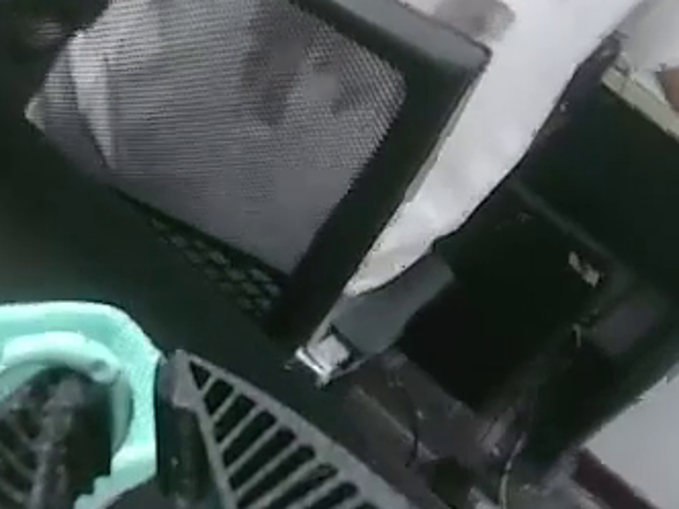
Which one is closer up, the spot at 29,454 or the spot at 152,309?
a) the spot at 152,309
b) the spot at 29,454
b)
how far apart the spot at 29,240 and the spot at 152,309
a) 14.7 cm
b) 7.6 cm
b)
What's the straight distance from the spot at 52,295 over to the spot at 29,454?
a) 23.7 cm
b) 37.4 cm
b)
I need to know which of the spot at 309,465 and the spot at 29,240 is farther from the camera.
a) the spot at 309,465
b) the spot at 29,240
b)
